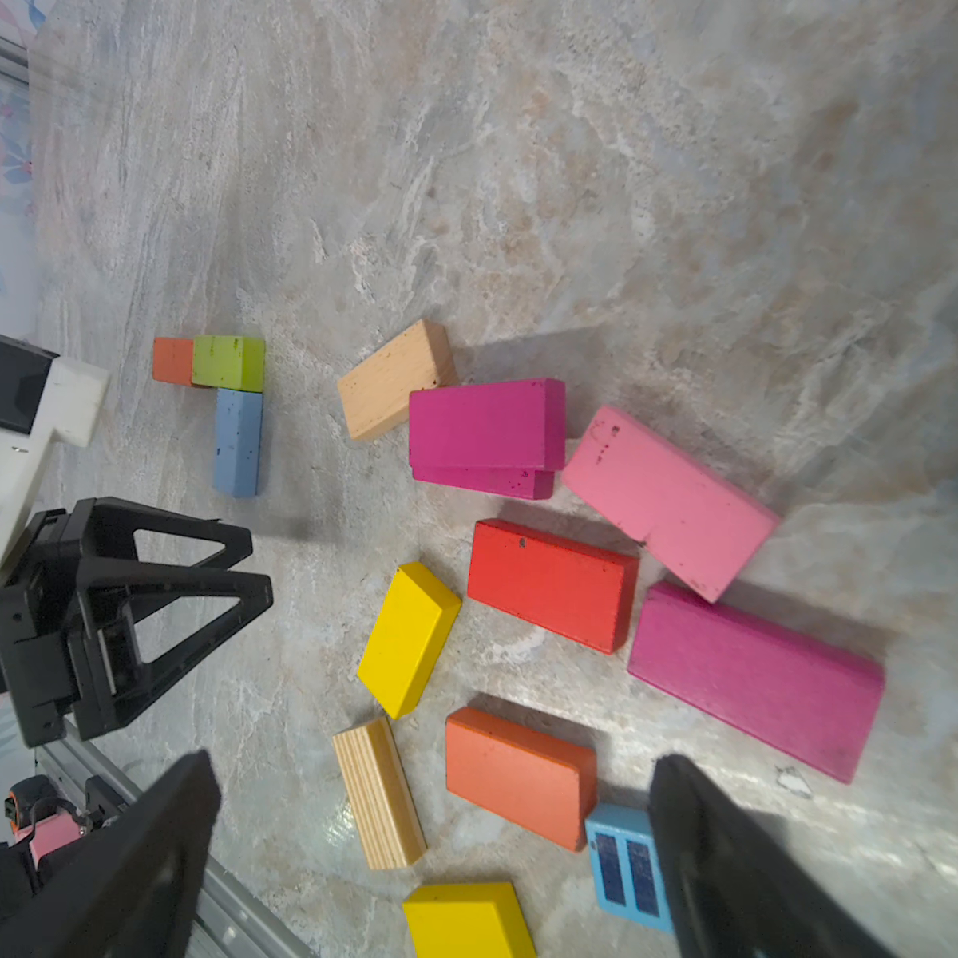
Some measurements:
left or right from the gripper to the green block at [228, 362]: left
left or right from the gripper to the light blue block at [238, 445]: left
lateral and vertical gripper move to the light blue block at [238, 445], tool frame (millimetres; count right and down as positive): (-125, 39)
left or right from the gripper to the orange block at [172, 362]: left
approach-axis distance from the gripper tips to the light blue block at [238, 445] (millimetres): 235
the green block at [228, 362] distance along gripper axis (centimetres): 25.7
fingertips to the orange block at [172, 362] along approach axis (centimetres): 30.3
